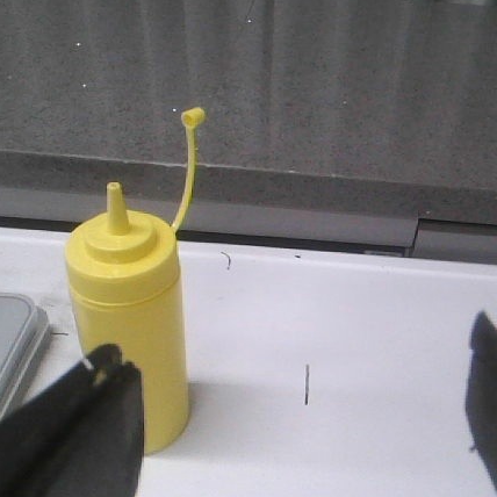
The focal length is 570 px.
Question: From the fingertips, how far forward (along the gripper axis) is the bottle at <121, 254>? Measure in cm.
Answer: 17.9 centimeters.

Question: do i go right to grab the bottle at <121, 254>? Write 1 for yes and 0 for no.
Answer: 0

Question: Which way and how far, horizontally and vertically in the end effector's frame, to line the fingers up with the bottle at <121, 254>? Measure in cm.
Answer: 9.3 centimeters to the left, then 5.0 centimeters down.

